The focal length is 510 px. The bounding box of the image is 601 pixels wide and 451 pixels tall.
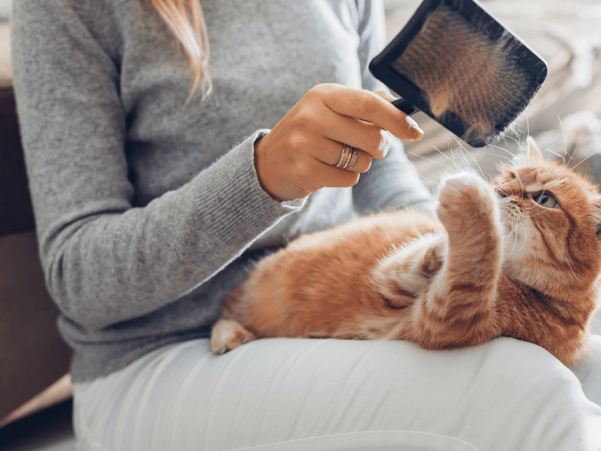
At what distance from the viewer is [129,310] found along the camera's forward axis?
678 millimetres

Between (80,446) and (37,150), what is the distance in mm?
444

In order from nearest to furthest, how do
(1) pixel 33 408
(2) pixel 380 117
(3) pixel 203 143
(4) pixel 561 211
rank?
(2) pixel 380 117 < (4) pixel 561 211 < (3) pixel 203 143 < (1) pixel 33 408

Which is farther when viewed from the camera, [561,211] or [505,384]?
[561,211]

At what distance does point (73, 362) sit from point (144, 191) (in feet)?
0.99

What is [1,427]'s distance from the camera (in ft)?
3.29

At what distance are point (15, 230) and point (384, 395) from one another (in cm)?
74

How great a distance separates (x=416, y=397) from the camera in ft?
1.76

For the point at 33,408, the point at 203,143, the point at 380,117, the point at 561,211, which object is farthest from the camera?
the point at 33,408

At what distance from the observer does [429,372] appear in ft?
1.80

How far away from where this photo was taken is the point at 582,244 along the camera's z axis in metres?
0.64

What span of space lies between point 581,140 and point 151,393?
147 centimetres

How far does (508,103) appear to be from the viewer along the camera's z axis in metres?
0.50

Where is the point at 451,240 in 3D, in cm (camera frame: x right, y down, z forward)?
(16, 2, 53)

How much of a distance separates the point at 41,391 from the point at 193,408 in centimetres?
53

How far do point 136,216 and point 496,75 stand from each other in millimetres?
451

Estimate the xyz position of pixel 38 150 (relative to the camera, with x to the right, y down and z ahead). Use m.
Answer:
(-0.35, -0.10, 0.70)

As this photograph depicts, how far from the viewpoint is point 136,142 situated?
80cm

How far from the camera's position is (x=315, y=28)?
809 mm

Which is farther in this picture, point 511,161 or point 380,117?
point 511,161

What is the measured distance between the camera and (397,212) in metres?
0.83

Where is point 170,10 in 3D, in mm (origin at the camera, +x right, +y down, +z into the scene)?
(-179, -296, 709)

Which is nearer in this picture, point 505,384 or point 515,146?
point 505,384
